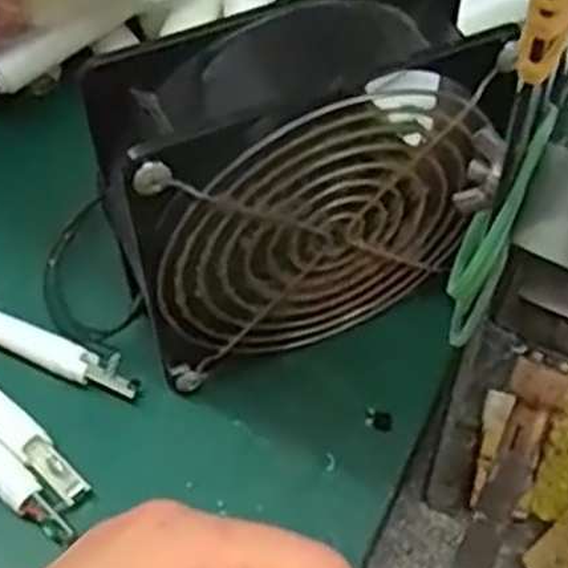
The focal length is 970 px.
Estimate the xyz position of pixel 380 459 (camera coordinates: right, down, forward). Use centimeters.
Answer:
(3.1, 5.7, 31.8)

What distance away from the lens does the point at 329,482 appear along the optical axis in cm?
31.6

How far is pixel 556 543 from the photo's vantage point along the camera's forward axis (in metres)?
0.281

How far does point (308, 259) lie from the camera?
29.6cm

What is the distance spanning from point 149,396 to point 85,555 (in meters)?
0.124

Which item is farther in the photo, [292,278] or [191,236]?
[292,278]

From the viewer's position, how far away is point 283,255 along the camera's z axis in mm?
288

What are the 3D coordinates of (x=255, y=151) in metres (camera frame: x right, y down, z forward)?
(-0.007, -0.034, 0.246)

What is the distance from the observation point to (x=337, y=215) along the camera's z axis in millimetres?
284

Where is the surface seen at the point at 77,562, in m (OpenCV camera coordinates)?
(-0.043, 0.058, 0.208)

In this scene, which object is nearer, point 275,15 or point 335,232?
point 275,15

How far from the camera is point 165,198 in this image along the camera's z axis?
24.6 centimetres

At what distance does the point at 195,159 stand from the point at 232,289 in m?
0.061

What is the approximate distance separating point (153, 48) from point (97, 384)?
0.125 metres

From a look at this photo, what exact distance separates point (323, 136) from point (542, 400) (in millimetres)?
94

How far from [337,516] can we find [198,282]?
9.0 cm

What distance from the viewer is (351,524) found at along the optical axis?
1.013 feet

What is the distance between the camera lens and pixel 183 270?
274 mm

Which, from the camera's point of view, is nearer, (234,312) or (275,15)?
(275,15)

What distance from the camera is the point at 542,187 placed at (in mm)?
179

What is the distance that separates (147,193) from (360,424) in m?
0.123

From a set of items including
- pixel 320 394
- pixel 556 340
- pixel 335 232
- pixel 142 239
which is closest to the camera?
pixel 556 340

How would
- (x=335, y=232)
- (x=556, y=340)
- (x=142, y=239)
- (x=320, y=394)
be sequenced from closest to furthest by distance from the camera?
(x=556, y=340) → (x=142, y=239) → (x=335, y=232) → (x=320, y=394)
